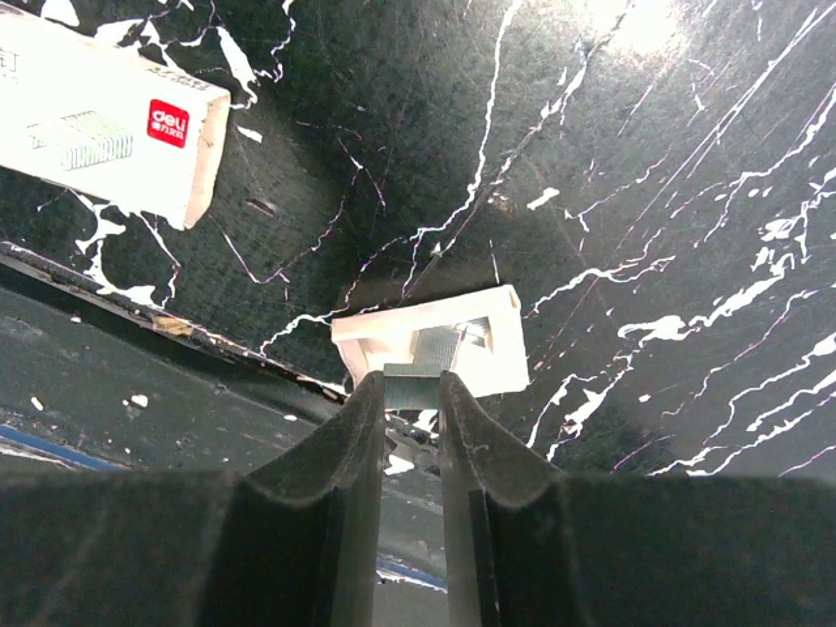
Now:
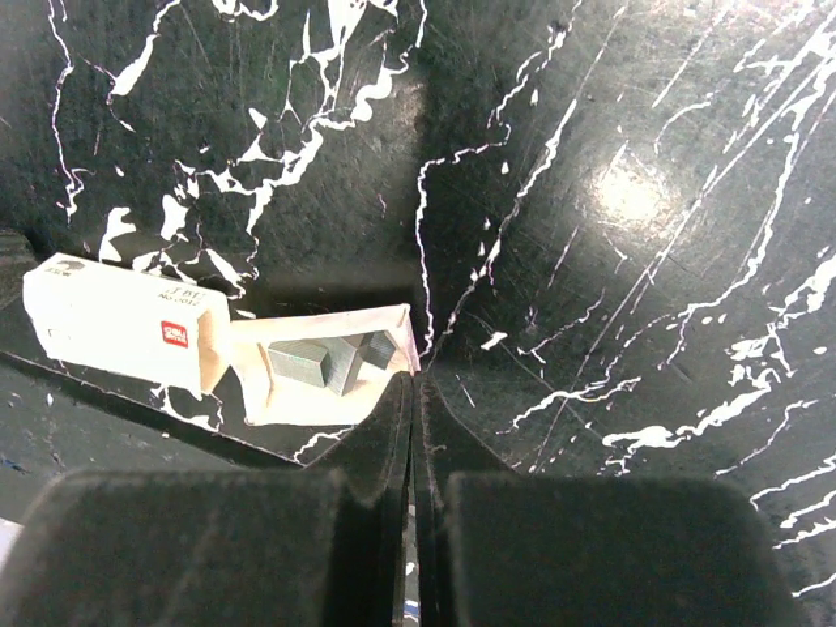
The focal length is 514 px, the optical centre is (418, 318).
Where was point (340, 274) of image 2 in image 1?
[389, 89]
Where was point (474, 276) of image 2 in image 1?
[545, 111]
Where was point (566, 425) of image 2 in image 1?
[588, 310]
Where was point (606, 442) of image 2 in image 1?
[621, 333]
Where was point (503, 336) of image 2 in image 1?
[554, 193]
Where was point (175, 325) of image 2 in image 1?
[173, 109]
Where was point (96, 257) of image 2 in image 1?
[36, 12]
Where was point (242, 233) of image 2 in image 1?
[275, 9]
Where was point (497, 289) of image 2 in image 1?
[564, 131]
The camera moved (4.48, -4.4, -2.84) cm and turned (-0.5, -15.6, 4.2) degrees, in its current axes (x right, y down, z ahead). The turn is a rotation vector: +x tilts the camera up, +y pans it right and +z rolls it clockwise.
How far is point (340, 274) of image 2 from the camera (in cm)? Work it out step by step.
Match in image 1: (389, 89)
Lens distortion: small
Without the rotation = (389, 89) rotated by (0.5, 15.6, -4.2) degrees = (513, 77)
Parallax in y = 77 - 274 = -197 px
Pixels from centre = 77 - 318 = -241 px
Depth = (focal length · move down - pixels from centre · move ahead) / parallax = (514 · (-4.4) - (-241) · (-2.84)) / (-197) = (-2261.6 - 684.44) / (-197) = -2946.04 / (-197) = 15.0 cm
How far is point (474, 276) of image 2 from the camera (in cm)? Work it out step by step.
Match in image 1: (545, 111)
Lens distortion: small
Without the rotation = (545, 111) rotated by (0.5, 15.6, -4.2) degrees = (691, 67)
Parallax in x = 691 - 474 = 217 px
Pixels from centre = 691 - 418 = 273 px
Depth = (focal length · move right - pixels from centre · move ahead) / parallax = (514 · 4.48 - 273 · (-2.84)) / 217 = (2302.72 - (-775.32)) / 217 = 3078.04 / 217 = 14.2 cm
